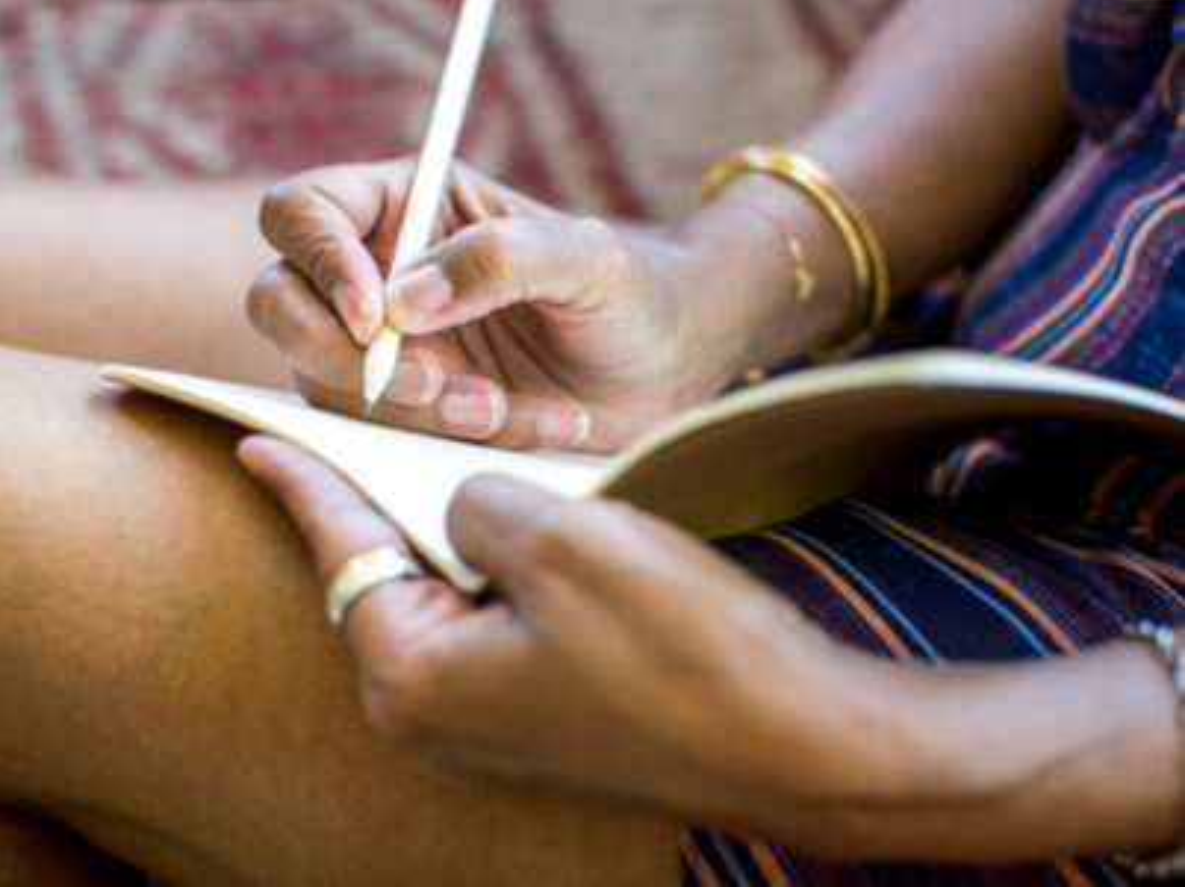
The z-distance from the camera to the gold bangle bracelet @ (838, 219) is 58 centimetres.
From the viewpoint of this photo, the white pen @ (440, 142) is 50 centimetres away.
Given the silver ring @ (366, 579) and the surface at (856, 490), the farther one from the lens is the surface at (856, 490).
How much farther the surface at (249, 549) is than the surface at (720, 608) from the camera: 7 centimetres.
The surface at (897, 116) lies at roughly 59 centimetres from the camera.
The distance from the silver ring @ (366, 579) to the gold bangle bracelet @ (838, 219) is 22 centimetres.
